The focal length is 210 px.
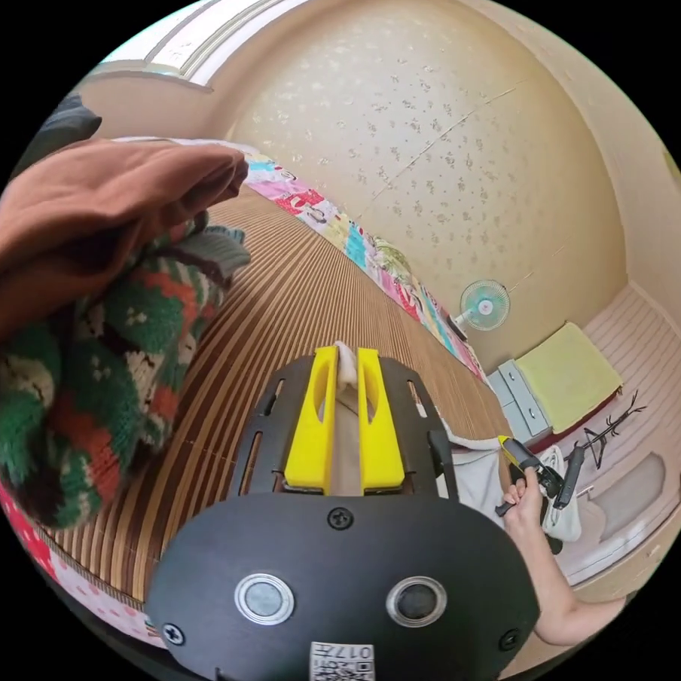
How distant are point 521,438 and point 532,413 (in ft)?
0.893

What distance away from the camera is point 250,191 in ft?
1.930

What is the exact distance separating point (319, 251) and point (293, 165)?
113.8 cm

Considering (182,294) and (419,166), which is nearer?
(182,294)

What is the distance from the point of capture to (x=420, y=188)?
120.8 cm

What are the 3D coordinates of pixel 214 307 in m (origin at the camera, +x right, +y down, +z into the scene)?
(-0.132, -0.035, 0.199)

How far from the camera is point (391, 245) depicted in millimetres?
1345

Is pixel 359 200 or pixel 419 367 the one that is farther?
pixel 359 200

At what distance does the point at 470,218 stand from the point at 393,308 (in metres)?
1.224

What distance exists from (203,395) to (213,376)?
0.026m

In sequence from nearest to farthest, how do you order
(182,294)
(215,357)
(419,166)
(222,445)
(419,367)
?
(182,294) → (222,445) → (215,357) → (419,367) → (419,166)

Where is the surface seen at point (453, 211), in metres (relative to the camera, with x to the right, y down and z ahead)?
(0.808, -0.961, 1.263)

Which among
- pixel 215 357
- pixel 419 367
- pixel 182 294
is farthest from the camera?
pixel 419 367

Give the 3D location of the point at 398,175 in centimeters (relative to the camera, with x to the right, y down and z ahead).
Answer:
(38.1, -113.8, 117.1)

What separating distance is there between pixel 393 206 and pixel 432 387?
1.323 m

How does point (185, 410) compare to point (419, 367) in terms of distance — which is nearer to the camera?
point (185, 410)

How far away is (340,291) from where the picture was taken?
54.1 centimetres

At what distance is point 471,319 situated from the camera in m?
1.497

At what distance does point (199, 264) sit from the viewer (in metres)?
0.145

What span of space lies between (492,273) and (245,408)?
79.50 inches

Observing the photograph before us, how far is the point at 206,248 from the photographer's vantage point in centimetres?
16.5

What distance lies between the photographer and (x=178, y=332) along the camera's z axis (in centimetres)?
11.7

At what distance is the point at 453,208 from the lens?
4.096ft
